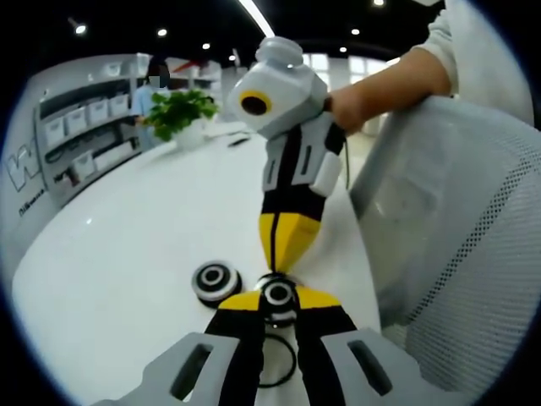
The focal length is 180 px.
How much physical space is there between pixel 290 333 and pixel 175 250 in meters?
0.161

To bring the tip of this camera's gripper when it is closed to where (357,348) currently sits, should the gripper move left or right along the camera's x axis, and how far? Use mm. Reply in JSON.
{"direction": "right", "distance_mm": 30}

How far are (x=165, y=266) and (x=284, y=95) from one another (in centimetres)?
20.8

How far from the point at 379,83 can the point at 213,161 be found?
45.4 cm

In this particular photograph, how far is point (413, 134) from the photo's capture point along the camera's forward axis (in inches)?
6.89

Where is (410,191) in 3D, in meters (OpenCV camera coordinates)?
(0.165, -0.020, 0.176)

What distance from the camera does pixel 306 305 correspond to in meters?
0.085

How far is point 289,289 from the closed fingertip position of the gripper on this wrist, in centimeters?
0.9

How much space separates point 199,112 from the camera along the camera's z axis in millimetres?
651

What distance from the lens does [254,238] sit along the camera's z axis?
20.5 cm

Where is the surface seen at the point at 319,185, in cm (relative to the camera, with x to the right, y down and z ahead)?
(3.2, -1.6, 12.7)

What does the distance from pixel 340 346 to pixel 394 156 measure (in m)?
0.254

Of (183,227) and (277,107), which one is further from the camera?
(183,227)

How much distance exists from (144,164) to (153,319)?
0.776m

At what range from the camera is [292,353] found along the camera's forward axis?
9.6 cm

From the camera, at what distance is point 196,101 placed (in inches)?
24.10

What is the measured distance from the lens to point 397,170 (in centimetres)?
20.5

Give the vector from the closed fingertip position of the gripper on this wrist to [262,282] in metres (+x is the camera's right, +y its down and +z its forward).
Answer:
(-0.014, 0.000, 0.017)

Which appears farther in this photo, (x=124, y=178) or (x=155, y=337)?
(x=124, y=178)

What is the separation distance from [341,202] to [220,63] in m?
5.371

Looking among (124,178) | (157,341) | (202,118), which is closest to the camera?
(157,341)

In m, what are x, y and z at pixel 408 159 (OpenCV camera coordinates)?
(0.175, -0.064, 0.184)

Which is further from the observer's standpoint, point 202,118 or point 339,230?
point 202,118

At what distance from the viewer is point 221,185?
0.335 m

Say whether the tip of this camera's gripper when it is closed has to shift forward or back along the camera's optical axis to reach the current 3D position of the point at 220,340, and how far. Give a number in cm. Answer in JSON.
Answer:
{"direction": "back", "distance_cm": 5.9}

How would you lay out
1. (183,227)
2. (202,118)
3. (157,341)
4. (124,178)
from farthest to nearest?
1. (202,118)
2. (124,178)
3. (183,227)
4. (157,341)

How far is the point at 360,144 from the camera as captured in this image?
11.413 ft
